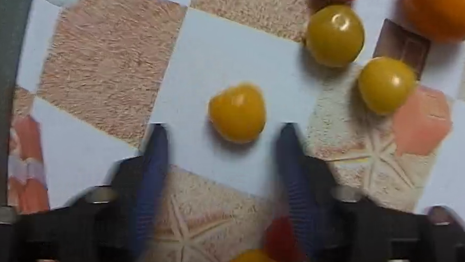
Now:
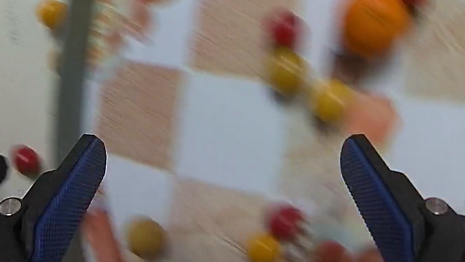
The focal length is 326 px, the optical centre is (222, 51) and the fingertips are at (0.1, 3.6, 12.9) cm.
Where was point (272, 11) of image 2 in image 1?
out of view
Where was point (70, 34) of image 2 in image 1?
out of view
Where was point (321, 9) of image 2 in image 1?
out of view
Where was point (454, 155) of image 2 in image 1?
out of view
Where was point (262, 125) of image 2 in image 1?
[283, 102]
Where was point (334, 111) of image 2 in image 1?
[389, 99]
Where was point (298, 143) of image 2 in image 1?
[327, 135]
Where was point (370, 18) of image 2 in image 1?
out of view
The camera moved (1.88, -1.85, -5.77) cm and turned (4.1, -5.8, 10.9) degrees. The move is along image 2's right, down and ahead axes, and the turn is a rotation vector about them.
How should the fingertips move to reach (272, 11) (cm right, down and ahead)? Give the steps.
Match in image 1: out of view, so can't triangulate
Estimated depth ≈ 18.9 cm
Right of the camera = (x - centre x) × depth / focal length = (272 - 222) × 18.9 / 326 = 2.9 cm
Down from the camera = (y - centre y) × depth / focal length = (11 - 51) × 18.9 / 326 = -2.3 cm
From the fingertips = (right, down, depth) - fingertips = (2.9, -2.3, 18.9) - (0.1, 3.6, 12.9) = (2.8, -5.9, 6.0) cm
Between the fingers? no
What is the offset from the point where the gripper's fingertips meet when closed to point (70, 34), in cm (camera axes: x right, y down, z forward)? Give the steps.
Match in image 1: out of view, so can't triangulate
Estimated depth ≈ 19.8 cm
Right of the camera ≈ -10.0 cm
Down from the camera ≈ -1.1 cm
From the fingertips = (right, down, depth) - fingertips = (-10.0, -1.1, 19.8) - (0.1, 3.6, 12.9) = (-10.1, -4.7, 6.9) cm
Between the fingers? no
